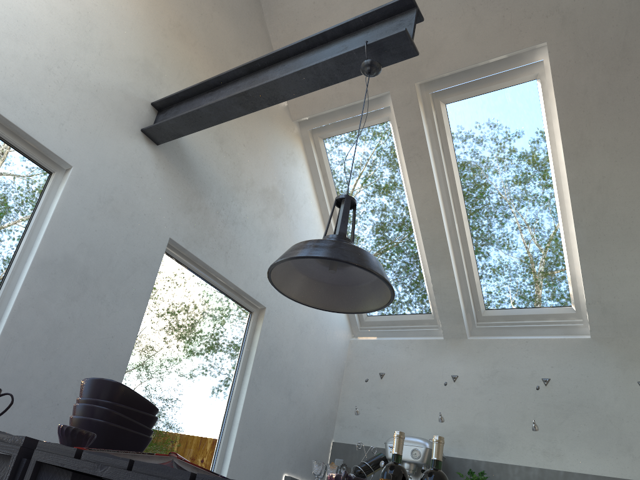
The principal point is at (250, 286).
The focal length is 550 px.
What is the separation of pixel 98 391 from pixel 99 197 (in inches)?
63.9

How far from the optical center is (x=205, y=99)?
2917mm

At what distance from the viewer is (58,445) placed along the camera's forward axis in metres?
0.81

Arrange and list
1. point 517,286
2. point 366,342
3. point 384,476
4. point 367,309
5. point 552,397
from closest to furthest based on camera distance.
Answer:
point 384,476, point 367,309, point 552,397, point 517,286, point 366,342

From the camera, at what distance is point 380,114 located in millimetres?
4019

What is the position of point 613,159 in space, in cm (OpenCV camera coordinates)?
(211, -74, 319)

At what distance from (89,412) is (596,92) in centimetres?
328

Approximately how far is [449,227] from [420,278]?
53 centimetres

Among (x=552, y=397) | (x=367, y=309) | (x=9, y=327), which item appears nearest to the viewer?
(x=367, y=309)

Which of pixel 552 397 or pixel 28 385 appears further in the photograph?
pixel 552 397

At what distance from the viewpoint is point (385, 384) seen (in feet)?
14.2

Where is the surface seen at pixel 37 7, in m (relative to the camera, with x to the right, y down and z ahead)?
(-1.02, -1.34, 2.63)

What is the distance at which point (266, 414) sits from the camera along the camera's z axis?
3.76m

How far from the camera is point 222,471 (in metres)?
3.44

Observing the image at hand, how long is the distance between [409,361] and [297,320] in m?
0.97

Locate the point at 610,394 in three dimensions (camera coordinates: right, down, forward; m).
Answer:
(2.22, 0.67, 3.40)

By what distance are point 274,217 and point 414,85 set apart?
4.28ft

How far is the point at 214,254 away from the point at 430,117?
1793 millimetres

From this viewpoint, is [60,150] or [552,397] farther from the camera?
[552,397]

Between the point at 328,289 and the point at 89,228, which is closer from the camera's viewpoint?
the point at 328,289

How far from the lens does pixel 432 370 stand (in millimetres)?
4163

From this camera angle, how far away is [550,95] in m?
3.32

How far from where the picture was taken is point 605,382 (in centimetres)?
345
